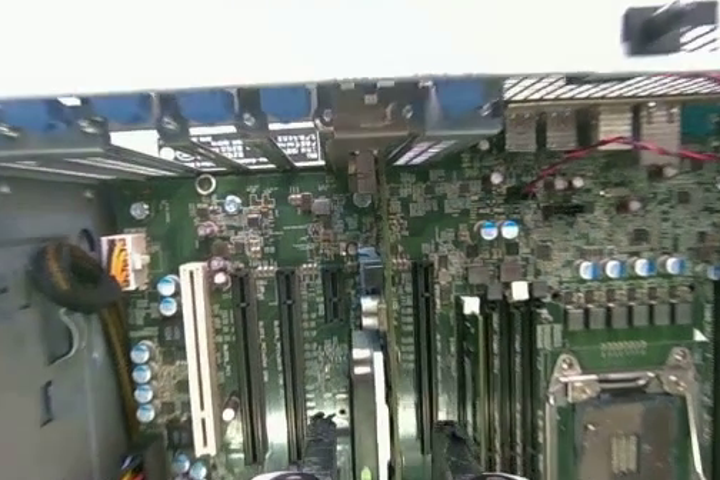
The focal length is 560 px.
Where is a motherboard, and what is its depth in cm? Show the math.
Location: (517, 292)
Opposite edges: (137, 415), (713, 302)
Size in pixels = √((713 - 137)² + (415 - 302)²) = 587 px
True size ≈ 27.5 cm
Depth = focal length · true size / size in pixels = 560 · 27.5 / 587 = 26.2 cm
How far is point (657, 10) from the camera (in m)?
0.11
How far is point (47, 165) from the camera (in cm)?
16.9
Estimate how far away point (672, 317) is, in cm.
26.3
